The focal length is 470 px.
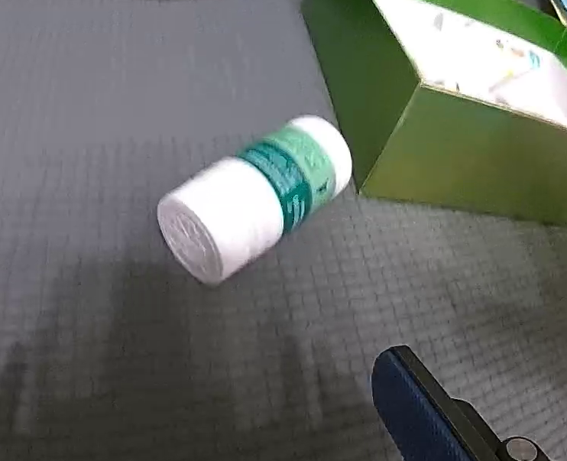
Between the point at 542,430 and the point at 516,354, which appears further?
the point at 516,354

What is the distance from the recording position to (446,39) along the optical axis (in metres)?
0.319

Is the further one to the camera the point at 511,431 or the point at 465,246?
the point at 465,246

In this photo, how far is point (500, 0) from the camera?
0.350 metres

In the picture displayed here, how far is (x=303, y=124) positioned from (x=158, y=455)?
0.458 feet

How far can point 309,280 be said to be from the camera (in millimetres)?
195

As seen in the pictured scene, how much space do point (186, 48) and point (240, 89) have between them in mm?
49

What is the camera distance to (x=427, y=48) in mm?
289

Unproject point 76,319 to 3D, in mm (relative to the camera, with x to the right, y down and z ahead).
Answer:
(-72, 32, 152)

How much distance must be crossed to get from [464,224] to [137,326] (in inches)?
7.12

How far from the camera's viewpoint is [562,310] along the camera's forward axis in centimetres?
23.4

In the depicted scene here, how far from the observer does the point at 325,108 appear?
0.276 m

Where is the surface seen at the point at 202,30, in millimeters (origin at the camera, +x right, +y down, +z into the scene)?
(-50, -134, 293)

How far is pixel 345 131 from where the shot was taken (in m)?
0.256

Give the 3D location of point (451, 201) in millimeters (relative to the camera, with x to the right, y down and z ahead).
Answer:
(92, -15, 244)

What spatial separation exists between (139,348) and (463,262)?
0.536 ft

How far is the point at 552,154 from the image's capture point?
0.219 m

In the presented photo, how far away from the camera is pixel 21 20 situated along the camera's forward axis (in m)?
0.249

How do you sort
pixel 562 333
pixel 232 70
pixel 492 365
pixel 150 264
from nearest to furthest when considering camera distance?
pixel 150 264 → pixel 492 365 → pixel 562 333 → pixel 232 70

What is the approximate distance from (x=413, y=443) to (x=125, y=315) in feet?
0.357

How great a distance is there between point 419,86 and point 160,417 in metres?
0.159

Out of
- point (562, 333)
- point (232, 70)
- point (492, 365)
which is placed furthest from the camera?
point (232, 70)
